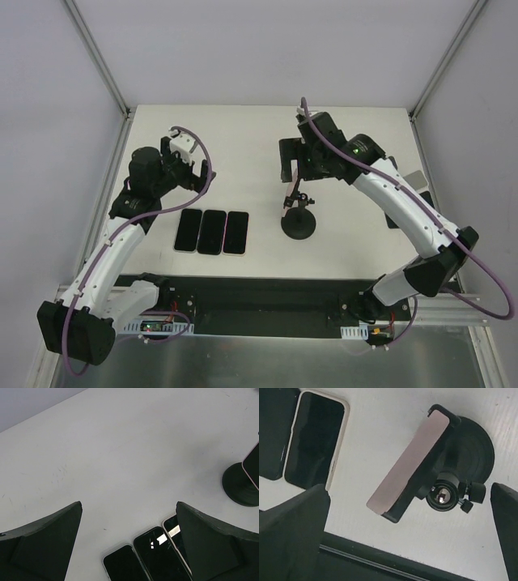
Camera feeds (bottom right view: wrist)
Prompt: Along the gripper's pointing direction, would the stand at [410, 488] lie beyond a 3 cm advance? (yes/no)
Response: no

